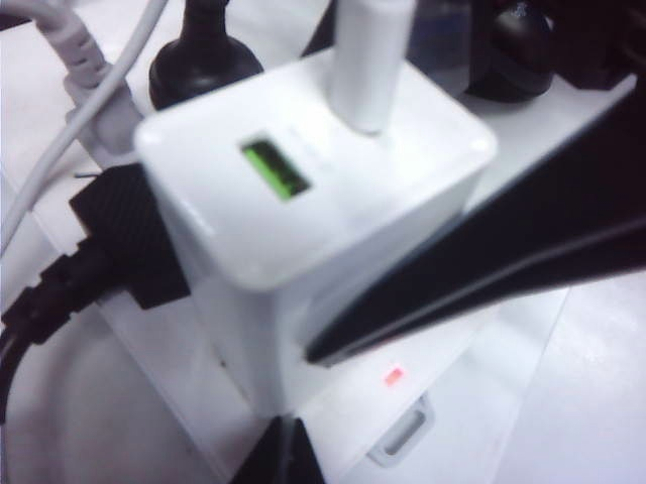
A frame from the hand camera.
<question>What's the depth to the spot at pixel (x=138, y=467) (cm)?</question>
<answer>12.1 cm</answer>
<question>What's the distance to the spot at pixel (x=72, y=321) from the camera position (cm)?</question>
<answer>13.8 cm</answer>
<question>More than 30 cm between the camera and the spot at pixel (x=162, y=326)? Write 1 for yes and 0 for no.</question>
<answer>0</answer>
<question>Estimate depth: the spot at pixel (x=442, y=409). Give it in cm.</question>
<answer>13.8 cm</answer>
